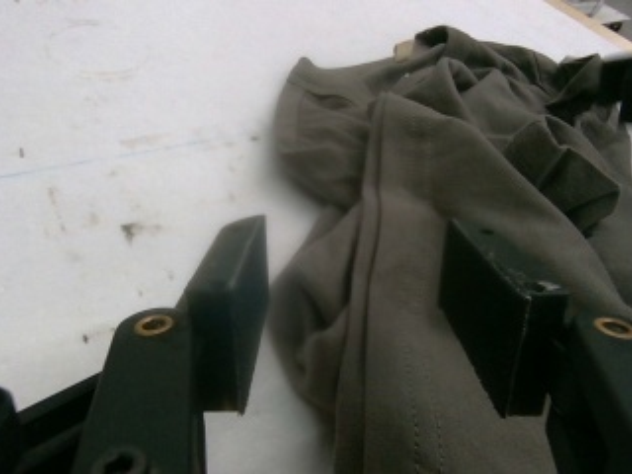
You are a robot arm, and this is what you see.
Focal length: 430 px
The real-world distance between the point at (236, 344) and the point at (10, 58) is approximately 21 cm.
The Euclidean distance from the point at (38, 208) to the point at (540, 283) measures 16 cm.
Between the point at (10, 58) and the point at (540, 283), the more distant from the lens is the point at (10, 58).
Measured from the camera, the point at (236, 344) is 7 cm away.
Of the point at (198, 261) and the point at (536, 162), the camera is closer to the point at (198, 261).
